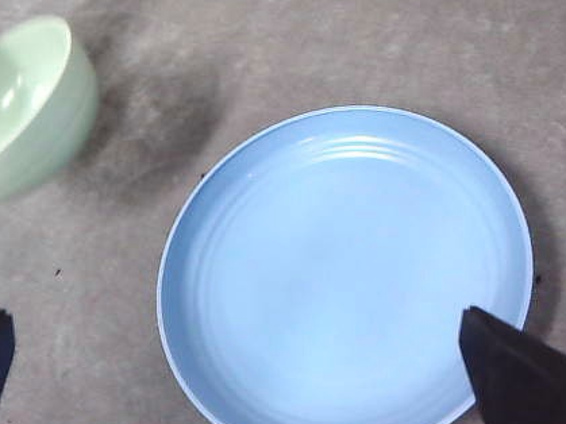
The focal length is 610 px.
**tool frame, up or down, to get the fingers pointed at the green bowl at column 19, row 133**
down

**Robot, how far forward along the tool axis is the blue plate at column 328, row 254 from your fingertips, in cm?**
20.2 cm

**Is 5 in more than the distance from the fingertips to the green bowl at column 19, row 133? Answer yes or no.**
no

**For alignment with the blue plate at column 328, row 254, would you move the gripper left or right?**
right

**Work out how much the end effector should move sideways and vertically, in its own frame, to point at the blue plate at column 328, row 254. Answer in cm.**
5.2 cm to the right / 9.1 cm down

